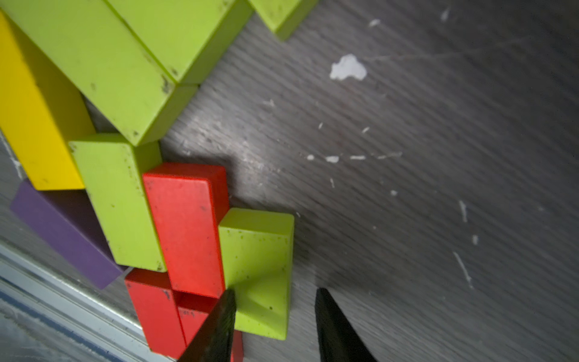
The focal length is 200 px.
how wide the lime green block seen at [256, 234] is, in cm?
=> 3.0 centimeters
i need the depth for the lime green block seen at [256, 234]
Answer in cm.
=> 7.8 centimeters
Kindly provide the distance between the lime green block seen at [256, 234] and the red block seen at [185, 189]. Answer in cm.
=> 3.1 centimeters
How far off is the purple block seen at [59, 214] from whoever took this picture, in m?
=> 0.095 meters
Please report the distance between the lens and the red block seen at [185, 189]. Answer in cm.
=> 7.5 centimeters
